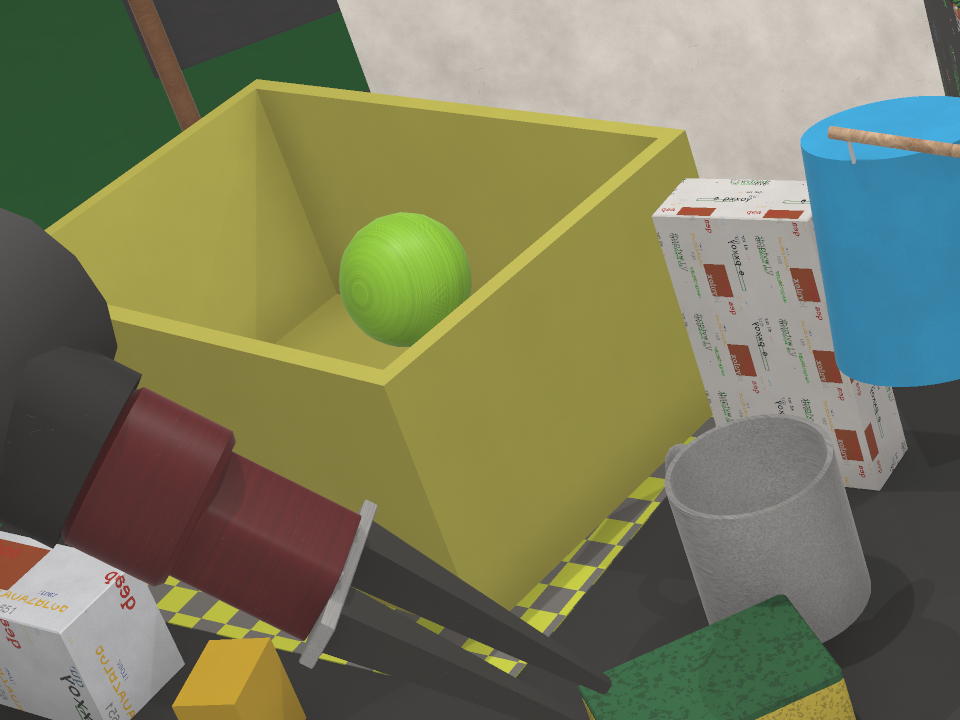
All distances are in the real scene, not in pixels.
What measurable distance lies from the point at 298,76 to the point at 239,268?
2746 mm

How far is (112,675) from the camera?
51.24 inches

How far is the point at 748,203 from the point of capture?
1228 mm

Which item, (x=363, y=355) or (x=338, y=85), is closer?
(x=363, y=355)

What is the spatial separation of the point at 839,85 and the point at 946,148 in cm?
83.6

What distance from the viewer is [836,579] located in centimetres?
118.0

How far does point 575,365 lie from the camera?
1.30 metres

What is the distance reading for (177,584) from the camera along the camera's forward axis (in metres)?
1.42

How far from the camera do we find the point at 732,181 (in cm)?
125.4

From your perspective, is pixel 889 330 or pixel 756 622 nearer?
pixel 889 330

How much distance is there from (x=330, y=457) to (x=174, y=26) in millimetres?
1671

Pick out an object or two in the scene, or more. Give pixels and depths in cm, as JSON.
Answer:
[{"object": "mug", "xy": [778, 538], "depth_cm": 115.5}]

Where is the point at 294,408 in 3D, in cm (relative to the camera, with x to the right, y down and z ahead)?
(-10.1, 2.6, 127.1)

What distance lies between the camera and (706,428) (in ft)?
4.54

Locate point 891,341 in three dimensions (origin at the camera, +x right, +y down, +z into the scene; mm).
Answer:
(189, -9, 1075)

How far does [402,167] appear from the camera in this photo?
1520 mm

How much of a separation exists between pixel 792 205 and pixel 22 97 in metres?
3.62

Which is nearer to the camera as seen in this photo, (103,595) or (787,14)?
(103,595)
